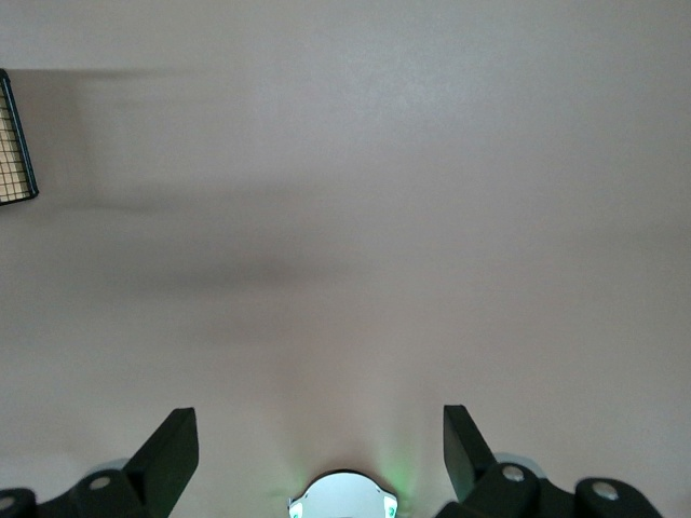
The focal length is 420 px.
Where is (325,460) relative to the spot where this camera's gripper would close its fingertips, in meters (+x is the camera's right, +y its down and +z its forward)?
(-0.028, 0.283, 0.550)

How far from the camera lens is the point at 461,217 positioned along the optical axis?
59.1 cm

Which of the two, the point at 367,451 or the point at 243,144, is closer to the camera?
the point at 243,144

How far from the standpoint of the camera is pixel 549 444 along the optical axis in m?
0.723

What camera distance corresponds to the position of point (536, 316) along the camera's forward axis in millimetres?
645

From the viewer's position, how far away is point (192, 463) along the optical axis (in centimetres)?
14.6

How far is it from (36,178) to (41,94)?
0.108 meters

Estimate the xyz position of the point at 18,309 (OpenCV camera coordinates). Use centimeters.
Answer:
(-48.2, 7.1, 60.5)

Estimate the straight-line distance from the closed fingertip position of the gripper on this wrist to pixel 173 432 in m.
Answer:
0.056

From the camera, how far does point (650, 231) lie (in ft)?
1.999

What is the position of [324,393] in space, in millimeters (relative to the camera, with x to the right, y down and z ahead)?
(-38, 213, 671)

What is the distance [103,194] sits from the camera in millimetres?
560

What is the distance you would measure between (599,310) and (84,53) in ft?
2.625

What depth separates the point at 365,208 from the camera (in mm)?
582

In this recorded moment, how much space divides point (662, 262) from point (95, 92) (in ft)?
2.718

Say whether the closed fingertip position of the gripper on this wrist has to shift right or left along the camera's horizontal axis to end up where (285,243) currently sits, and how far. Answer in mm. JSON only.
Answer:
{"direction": "left", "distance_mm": 78}

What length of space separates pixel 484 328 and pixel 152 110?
561 mm

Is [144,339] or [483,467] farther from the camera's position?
[144,339]

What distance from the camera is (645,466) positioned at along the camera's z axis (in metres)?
0.746

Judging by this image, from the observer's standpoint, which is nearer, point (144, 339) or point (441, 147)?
point (441, 147)

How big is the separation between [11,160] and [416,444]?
28.51 inches

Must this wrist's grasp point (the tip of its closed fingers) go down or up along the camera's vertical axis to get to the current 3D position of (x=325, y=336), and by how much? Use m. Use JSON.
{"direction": "down", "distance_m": 0.056}

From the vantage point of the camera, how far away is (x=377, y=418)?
0.691 m

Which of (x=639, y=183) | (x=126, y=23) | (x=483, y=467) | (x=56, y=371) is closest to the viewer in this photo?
(x=483, y=467)

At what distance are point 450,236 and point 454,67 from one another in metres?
0.224

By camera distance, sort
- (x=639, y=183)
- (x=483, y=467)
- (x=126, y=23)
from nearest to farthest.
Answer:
(x=483, y=467), (x=126, y=23), (x=639, y=183)

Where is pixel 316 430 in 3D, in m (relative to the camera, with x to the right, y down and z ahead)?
(-0.052, 0.282, 0.693)
